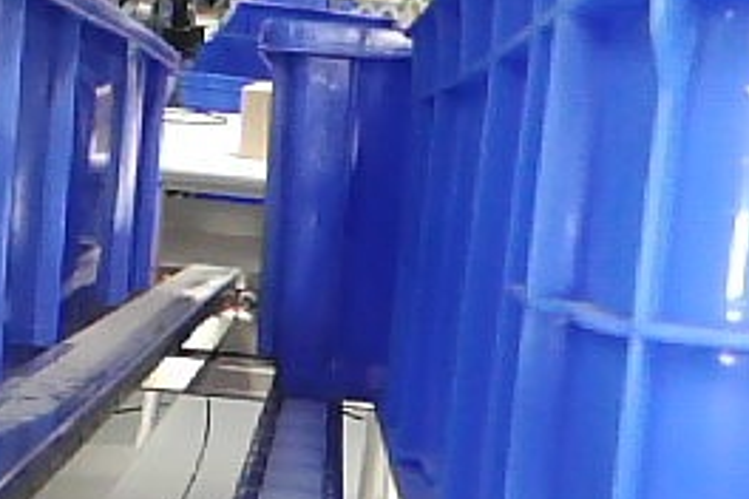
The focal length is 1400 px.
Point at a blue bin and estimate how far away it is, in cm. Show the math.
Location: (341, 77)
Edges: (331, 398), (338, 27)
Size in the image = √((338 − 331)² + (398 − 27)²) = 371 px
Real size ≈ 17.6 cm
Distance = focal length × real size ÷ size in the image = 1400 × 17.6 ÷ 371 = 66.4 cm
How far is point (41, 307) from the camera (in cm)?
61.3
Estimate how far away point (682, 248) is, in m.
0.212
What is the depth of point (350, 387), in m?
0.682
